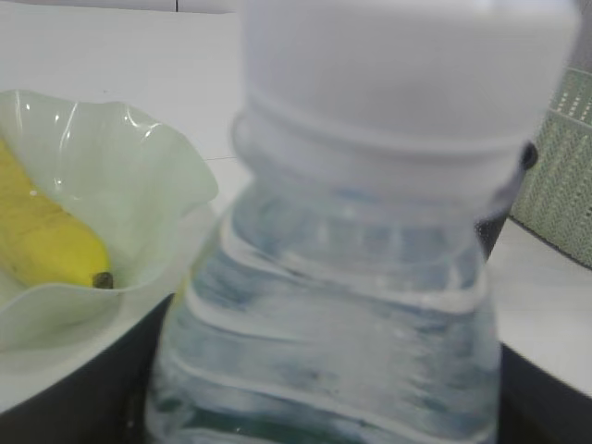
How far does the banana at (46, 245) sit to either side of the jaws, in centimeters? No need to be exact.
11 to the left
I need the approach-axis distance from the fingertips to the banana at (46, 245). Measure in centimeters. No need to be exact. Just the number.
7
